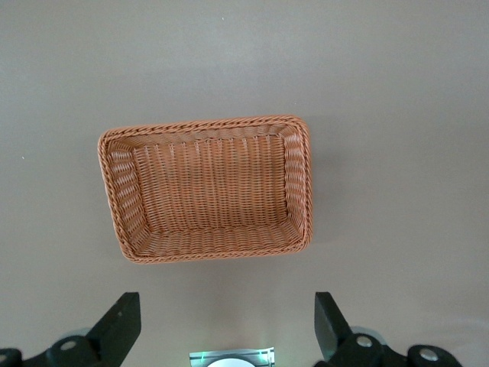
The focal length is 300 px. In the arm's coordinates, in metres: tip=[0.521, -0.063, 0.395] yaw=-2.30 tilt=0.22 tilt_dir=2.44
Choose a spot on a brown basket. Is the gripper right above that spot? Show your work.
Brown basket: pixel (216, 189)
Where the gripper would land: (239, 155)
Gap right in the picture ≈ -0.044 m
Gap up in the picture ≈ -0.063 m
Picture right, in the arm's axes = (cos(yaw), sin(yaw)) = (cos(-2.30), sin(-2.30)) = (-0.666, -0.746)
Picture up, in the arm's axes = (-sin(yaw), cos(yaw)) = (0.746, -0.666)
Move = gap right * picture right + gap up * picture up = -0.044 * (-0.666, -0.746) + (-0.063) * (0.746, -0.666) = (-0.018, 0.075) m
New position = tip + move = (0.521, -0.063) + (-0.018, 0.075) = (0.503, 0.012) m
Length of the move = sqrt((-0.018)^2 + 0.075^2) = 0.077 m
Lined up (within 0.02 m)? 0.077 >= 0.02, so no
